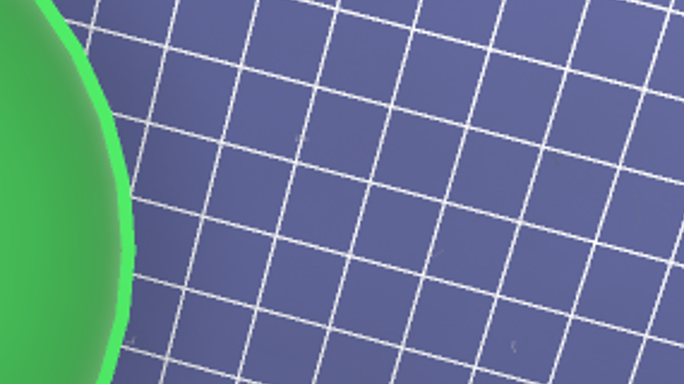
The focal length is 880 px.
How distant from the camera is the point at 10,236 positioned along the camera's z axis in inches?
9.11

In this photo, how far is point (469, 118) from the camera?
23.8cm

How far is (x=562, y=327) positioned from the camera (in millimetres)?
241

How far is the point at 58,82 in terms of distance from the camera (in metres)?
0.208

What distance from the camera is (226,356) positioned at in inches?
9.43

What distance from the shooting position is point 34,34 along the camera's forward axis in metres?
0.204

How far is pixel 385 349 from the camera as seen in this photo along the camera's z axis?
0.240 meters

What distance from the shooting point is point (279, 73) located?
23.6 cm
